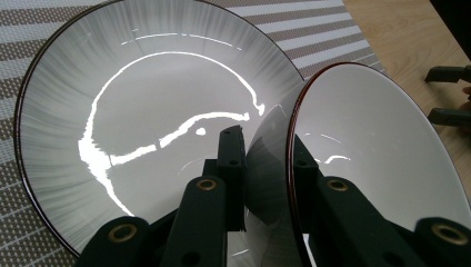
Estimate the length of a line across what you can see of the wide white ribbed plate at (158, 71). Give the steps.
Physical size ≈ 16.4 cm
Edge pixels: (31, 194), (235, 15)
Size in the image = sqrt((235 - 31)^2 + (194 - 15)^2) = 271 px
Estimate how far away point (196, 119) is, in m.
0.169
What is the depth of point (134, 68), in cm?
15.7
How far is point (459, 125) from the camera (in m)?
0.308
